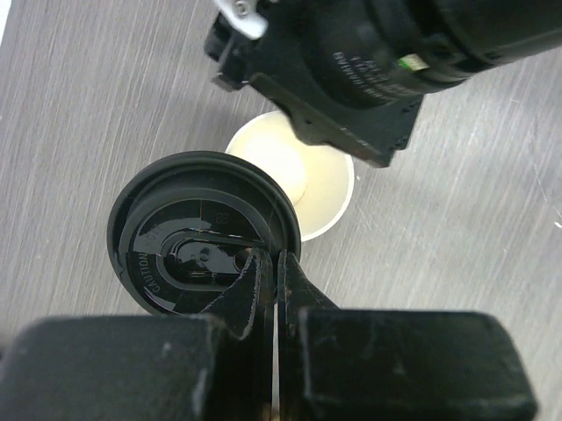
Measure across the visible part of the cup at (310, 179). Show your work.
Real span ≈ 9.3 cm
Endpoints: (256, 118), (341, 215)
Apparent span = √((341 - 256)² + (215 - 118)²) = 129 px
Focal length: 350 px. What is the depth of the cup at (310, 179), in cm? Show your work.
Distance from the camera = focal length · real span / apparent span = 350 · 9.3 / 129 = 25.2 cm
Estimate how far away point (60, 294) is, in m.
0.386
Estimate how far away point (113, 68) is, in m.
0.360
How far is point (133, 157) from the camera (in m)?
0.365
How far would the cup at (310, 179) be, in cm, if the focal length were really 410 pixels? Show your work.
Distance from the camera = focal length · real span / apparent span = 410 · 9.3 / 129 = 29.6 cm
